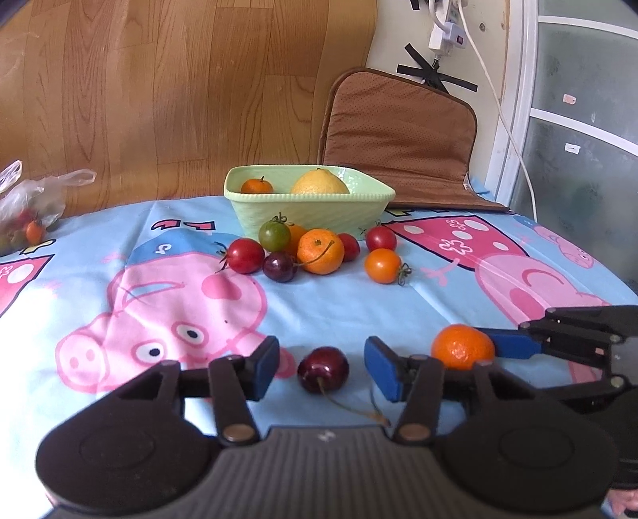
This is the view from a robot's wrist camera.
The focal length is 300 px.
Input: If the camera's view of one object were obstructed by the other after lining them up, which would be getting obstructed, the dark red round cherry located at (326, 363) or the green tomato located at (273, 233)?
Output: the green tomato
Input: Suppose the dark red round cherry located at (326, 363) and the green tomato located at (273, 233) traded spots. Would the dark red round cherry located at (326, 363) then be farther from the camera than the green tomato located at (273, 233)?
Output: yes
